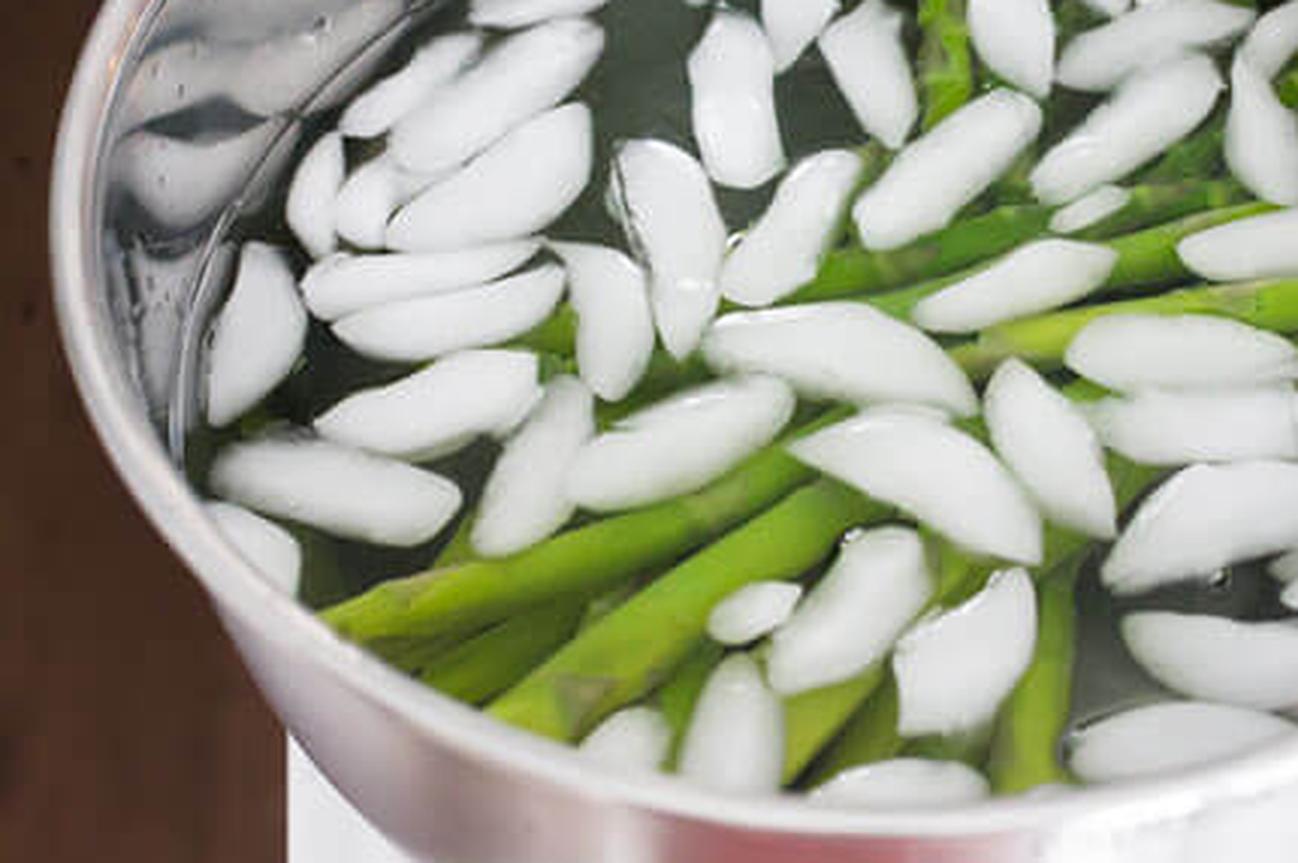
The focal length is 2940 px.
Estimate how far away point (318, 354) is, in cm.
43.7
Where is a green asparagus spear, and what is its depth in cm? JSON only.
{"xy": [569, 556], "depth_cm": 40.2}
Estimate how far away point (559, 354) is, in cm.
43.3
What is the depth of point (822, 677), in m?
0.388
